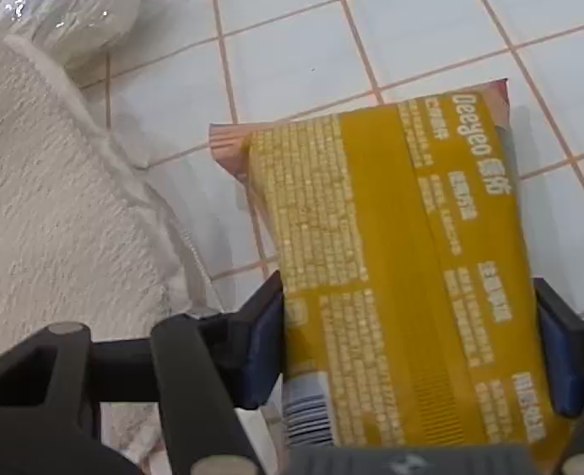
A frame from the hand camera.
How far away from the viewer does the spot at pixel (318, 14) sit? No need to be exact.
about 22 centimeters
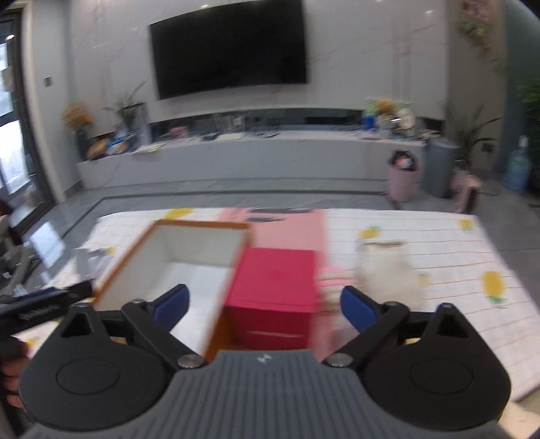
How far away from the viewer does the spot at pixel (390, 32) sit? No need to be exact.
about 124 centimeters
